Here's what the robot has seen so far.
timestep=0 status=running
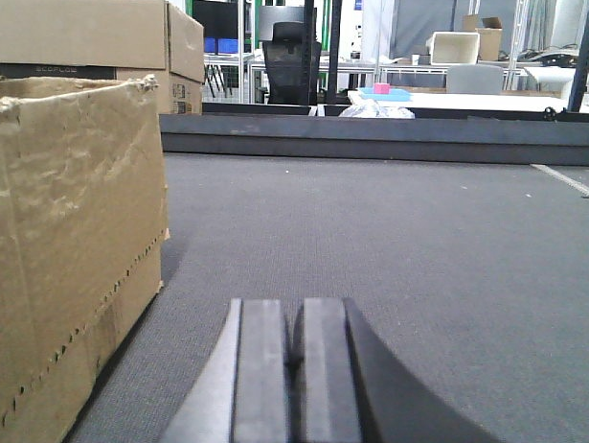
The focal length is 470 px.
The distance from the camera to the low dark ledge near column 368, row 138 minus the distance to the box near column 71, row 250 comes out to 826 mm.
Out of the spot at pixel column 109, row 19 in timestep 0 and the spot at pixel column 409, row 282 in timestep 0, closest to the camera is the spot at pixel column 409, row 282 in timestep 0.
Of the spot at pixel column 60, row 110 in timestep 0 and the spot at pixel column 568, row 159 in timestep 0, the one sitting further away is the spot at pixel column 568, row 159 in timestep 0.
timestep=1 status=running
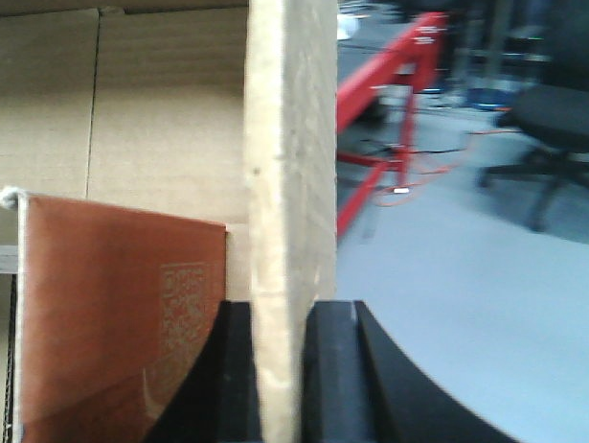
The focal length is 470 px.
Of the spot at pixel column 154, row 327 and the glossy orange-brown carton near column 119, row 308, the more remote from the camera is the spot at pixel column 154, row 327.
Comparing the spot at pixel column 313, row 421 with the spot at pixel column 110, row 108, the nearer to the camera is the spot at pixel column 313, row 421.
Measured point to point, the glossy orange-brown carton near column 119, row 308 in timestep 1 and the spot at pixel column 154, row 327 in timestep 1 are 31 mm apart.
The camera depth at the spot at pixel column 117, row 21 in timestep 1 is 300 mm.
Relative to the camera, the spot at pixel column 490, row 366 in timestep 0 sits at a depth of 362 mm.
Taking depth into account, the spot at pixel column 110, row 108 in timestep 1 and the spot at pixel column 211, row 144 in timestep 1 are 70 mm apart.
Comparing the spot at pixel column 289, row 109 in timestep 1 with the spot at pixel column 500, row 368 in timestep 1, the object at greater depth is the spot at pixel column 500, row 368 in timestep 1.
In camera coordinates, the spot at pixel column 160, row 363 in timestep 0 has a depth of 354 mm.
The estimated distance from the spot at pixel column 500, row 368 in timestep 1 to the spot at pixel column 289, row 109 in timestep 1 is 1263 mm.
